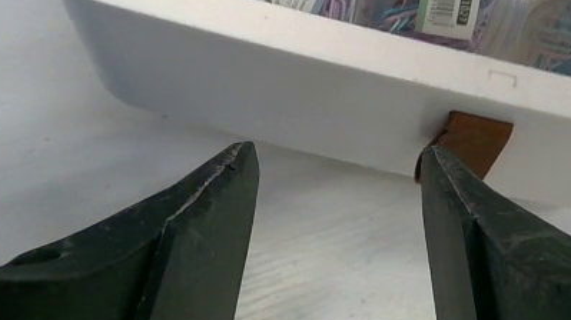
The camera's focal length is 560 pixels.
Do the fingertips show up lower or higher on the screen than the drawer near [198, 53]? Lower
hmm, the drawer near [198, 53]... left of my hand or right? Left
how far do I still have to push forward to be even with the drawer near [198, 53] 29 mm
